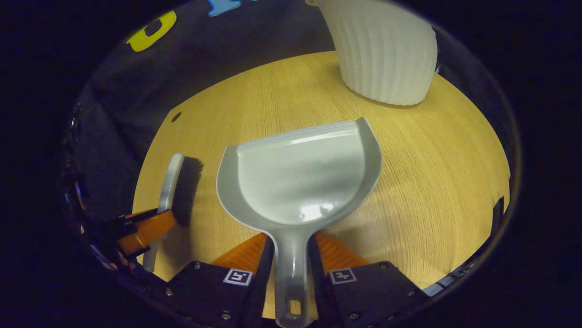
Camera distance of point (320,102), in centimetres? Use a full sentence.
Point (320,102) sits 27 cm from the camera.
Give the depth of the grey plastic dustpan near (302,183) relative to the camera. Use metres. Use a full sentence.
The camera sees the grey plastic dustpan near (302,183) at a depth of 0.18 m.
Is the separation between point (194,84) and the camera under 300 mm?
No.
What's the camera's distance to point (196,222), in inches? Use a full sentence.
Point (196,222) has a depth from the camera of 8 in.
